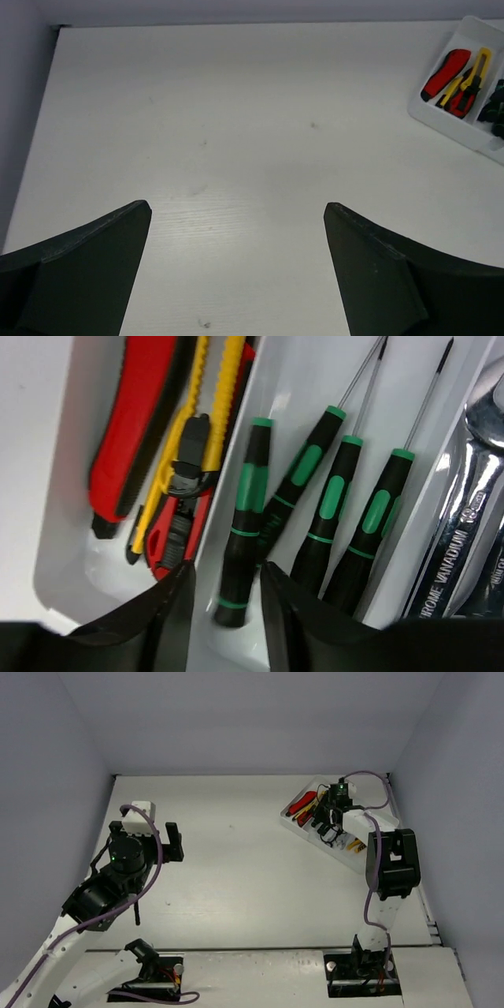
Looking down from my wrist, is the silver wrench at (457, 548) off to my left? Write 1 for yes and 0 for no.
0

Are my fingertips within 7 in of the yellow knife at (212, 385)? Write 1 for yes and 0 for no.
1

After a 6 in push forward along its pointing axis, is the end effector still shy of the red-black utility knife at (139, 419)? Write 1 for yes and 0 for no.
0

For alignment with the red-black utility knife at (139, 419), would you move the gripper left or right?
Should be left.

